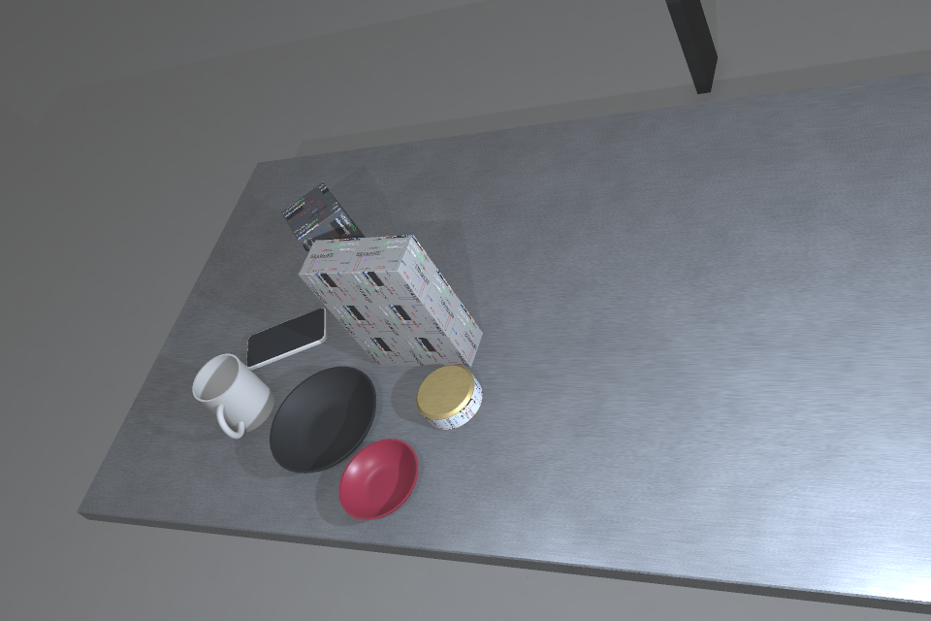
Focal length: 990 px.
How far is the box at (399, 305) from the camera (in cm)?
136.9
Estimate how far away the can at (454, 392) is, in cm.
128.9
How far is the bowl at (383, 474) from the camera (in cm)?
124.8
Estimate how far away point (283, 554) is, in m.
2.125
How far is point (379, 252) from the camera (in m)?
1.230
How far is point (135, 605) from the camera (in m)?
2.220
